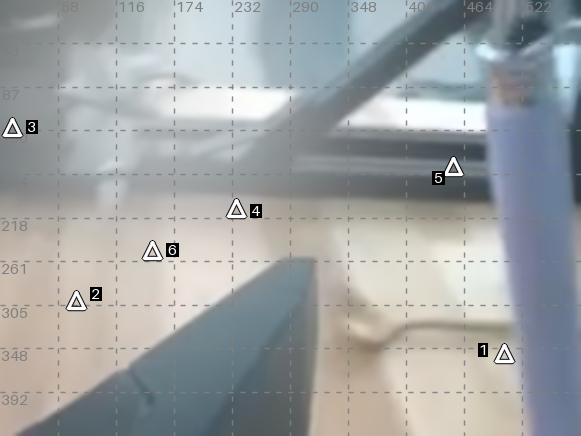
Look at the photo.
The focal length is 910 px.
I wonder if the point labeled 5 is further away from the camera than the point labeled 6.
yep

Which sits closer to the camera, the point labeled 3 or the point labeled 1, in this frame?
the point labeled 1

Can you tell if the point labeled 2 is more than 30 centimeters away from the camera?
yep

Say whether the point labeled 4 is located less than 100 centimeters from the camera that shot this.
yep

